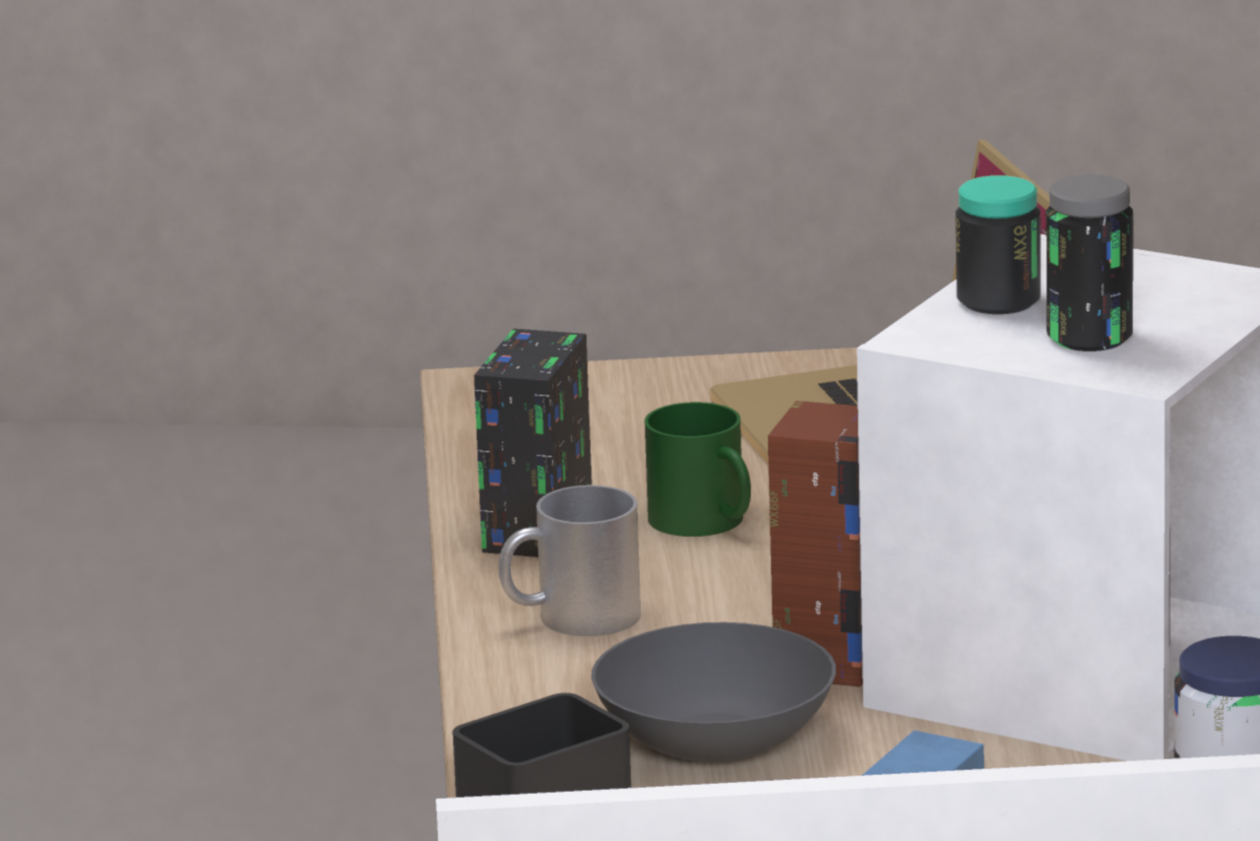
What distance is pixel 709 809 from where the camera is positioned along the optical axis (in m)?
3.86

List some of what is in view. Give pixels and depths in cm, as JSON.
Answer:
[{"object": "mug", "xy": [582, 560], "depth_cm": 448.3}, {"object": "box", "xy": [818, 531], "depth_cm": 435.9}]

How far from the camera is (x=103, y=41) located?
7.00 meters

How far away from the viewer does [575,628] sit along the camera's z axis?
4.51 meters

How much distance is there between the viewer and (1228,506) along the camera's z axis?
446.4 centimetres

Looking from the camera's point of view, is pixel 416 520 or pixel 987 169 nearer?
pixel 987 169

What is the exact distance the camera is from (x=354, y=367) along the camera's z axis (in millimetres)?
7120

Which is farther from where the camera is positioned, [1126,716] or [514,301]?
[514,301]

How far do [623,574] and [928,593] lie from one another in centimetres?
31.2

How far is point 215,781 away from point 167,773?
60mm

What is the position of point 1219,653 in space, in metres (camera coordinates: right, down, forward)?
(0.439, 0.173, 4.138)

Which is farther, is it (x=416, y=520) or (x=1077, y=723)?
(x=416, y=520)

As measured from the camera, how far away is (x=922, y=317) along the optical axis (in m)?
4.31

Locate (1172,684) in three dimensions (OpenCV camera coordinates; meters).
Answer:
(0.426, 0.207, 4.361)

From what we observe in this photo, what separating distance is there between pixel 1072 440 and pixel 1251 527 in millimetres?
330

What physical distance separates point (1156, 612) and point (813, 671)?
11.49 inches

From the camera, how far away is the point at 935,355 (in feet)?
13.89

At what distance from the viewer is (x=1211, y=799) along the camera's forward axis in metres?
3.88
